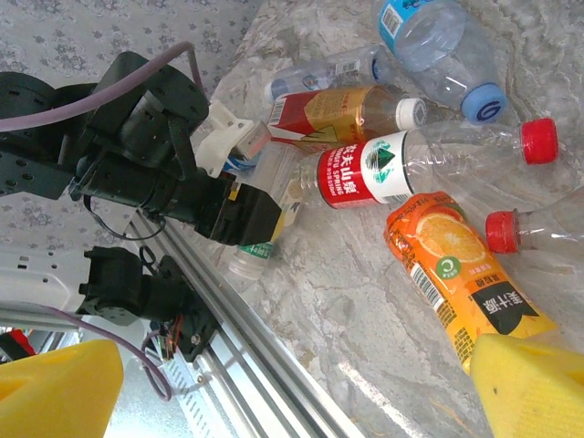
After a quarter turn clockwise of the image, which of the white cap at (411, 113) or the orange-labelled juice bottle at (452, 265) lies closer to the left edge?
The orange-labelled juice bottle.
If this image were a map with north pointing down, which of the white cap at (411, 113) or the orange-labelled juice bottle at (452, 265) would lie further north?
The orange-labelled juice bottle.
